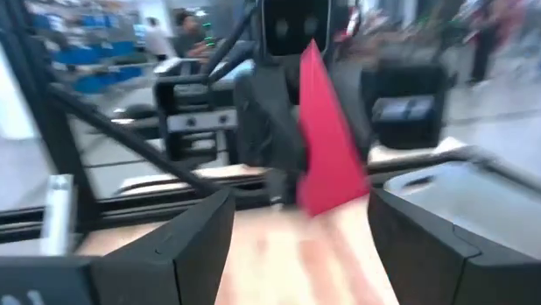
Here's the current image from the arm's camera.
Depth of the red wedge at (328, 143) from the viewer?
~10.7 centimeters.
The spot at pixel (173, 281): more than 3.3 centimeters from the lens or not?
Yes.
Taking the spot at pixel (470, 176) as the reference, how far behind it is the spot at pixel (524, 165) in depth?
~179.5 centimeters.
